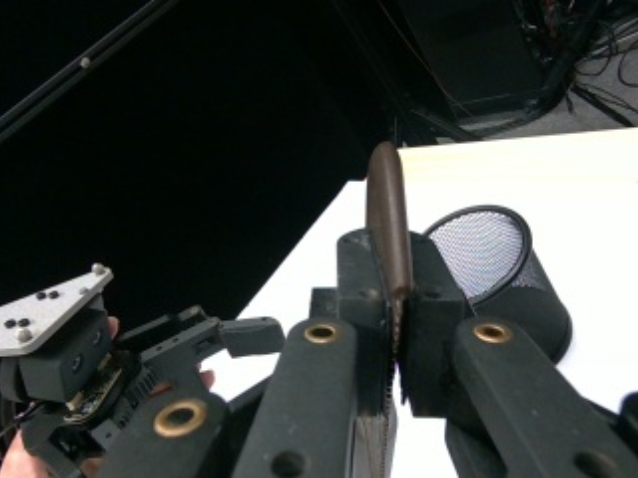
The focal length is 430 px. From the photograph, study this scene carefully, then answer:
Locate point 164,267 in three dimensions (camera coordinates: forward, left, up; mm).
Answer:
(1245, 432, -81)

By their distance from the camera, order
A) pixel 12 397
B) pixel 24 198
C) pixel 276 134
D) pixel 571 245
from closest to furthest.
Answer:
pixel 12 397
pixel 571 245
pixel 24 198
pixel 276 134

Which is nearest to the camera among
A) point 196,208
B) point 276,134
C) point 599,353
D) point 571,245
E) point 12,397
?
point 12,397

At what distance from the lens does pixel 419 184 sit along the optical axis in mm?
551

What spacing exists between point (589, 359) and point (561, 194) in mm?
174

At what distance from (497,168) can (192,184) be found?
96.0 cm

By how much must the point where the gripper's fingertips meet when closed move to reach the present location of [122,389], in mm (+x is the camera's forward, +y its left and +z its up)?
(128, 121, -75)

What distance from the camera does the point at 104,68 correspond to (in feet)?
3.582

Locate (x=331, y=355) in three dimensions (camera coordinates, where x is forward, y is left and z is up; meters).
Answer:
(0.068, -0.002, -0.018)

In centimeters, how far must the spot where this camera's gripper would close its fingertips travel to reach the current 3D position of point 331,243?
46.8

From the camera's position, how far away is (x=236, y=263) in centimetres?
138.7

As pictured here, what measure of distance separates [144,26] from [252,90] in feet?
1.145

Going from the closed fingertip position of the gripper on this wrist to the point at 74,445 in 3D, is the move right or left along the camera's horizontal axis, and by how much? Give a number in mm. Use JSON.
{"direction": "left", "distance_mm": 133}

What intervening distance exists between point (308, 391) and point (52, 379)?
0.672ft

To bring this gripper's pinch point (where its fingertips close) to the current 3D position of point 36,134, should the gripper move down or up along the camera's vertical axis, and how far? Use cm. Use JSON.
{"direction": "up", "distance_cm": 24.7}

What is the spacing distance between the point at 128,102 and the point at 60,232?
365 mm

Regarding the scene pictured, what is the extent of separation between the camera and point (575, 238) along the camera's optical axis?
1.145 feet

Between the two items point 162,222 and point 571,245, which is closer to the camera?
point 571,245

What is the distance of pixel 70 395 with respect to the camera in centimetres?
22.3

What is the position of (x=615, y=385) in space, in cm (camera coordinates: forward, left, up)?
(25.9, -18.5, -9.2)

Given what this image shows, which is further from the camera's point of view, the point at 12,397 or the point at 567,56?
the point at 567,56

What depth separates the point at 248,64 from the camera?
1338 millimetres

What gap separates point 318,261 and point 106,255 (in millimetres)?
798

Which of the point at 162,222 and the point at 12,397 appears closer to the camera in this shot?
the point at 12,397

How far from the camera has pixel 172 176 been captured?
1230 mm

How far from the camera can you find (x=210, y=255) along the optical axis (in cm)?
132.9

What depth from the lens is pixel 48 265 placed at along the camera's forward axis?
107.5 cm
